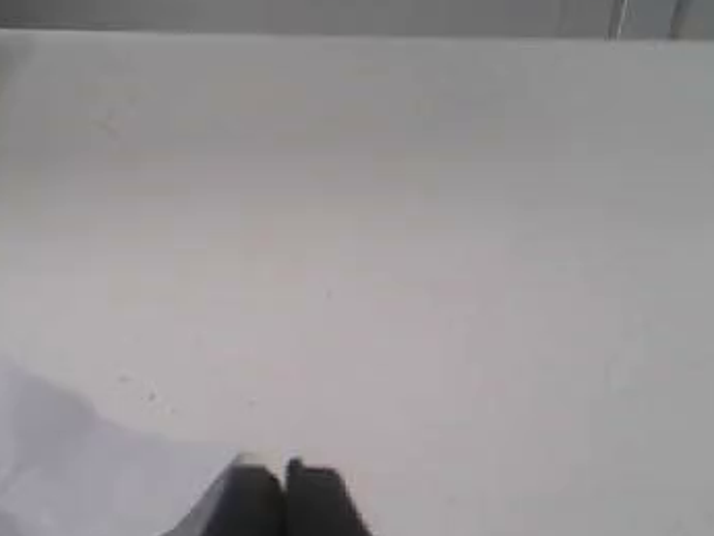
The z-distance from the camera to the spot at pixel (263, 528) is 98 millimetres.
The z-distance from the camera to the spot at pixel (541, 96) is 646 millimetres.
The z-distance from the camera to the spot at pixel (590, 207) is 532 millimetres.
The z-distance from the camera to the spot at pixel (421, 9) is 1038 millimetres.
The z-distance from the camera to the spot at pixel (325, 114) is 611 millimetres.
The z-distance from the camera to the spot at pixel (539, 205) is 531 millimetres.
